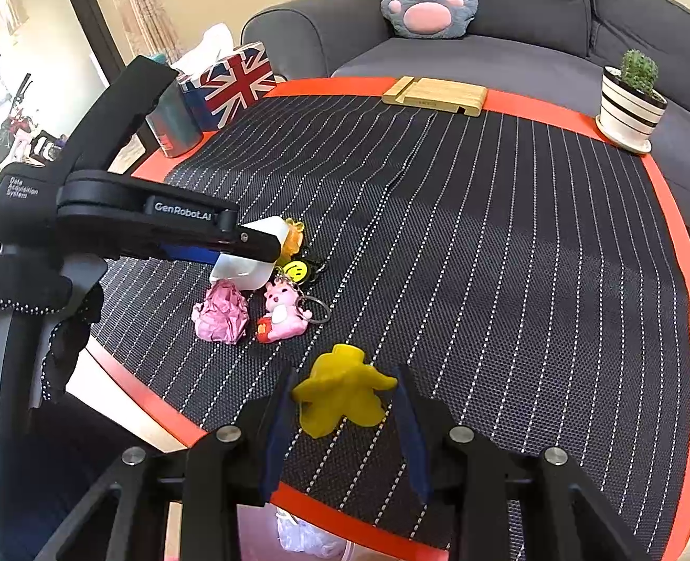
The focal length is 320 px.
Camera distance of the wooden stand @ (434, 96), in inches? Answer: 14
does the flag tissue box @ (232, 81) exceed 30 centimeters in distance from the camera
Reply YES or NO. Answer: YES
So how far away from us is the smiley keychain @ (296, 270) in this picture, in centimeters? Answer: 22
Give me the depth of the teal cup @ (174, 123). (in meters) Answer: 0.38
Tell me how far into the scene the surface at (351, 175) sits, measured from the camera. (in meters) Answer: 0.29
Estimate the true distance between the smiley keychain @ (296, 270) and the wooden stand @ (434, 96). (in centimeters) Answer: 29
